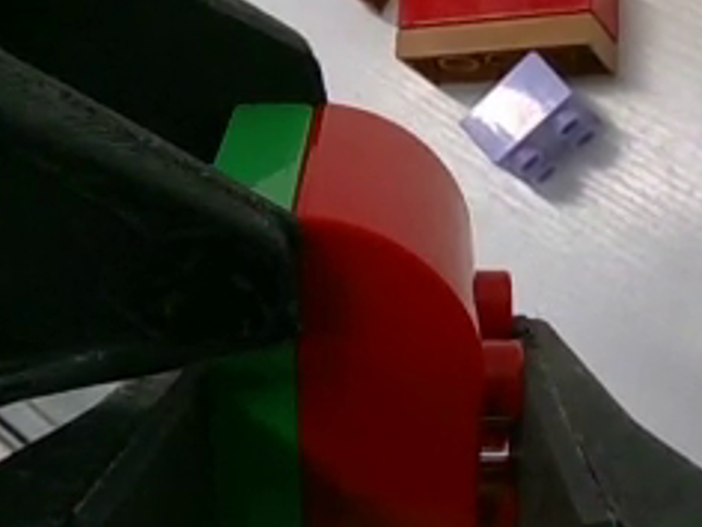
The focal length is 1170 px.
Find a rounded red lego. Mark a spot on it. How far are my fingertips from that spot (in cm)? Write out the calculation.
Where the fingertips would meet: pixel (372, 347), depth ~ 14.9 cm
Rounded red lego: pixel (403, 385), depth ~ 11.9 cm
Ahead = object depth - fingertip depth = 11.9 - 14.9 = -3.0 cm
Right of the fingertips ~ 0.4 cm
Down from the fingertips ~ 0.0 cm
Distance = sqrt(ahead**2 + right**2 + down**2) = sqrt((-3.0)**2 + 0.4**2 + 0.0**2) = 3.0 cm
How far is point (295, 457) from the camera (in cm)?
12.2
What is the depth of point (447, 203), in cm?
13.3
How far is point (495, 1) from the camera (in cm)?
35.6
